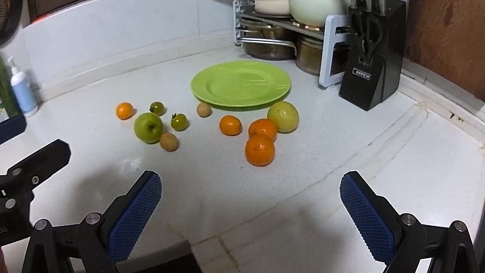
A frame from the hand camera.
If the knife block located at 372,75 stays put and the orange located at 260,148 is nudged sideways toward it, is the orange located at 260,148 nudged left or right?

Right

Imagine showing someone this image flipped left-to-right; which object would they see farther left, the orange located at 260,148 or the knife block located at 372,75?

The knife block

In a NumPy image array indexed as img[row, col] with row 0 at the top, is the row index of the knife block located at 372,75 larger than that of the orange located at 260,148?

No

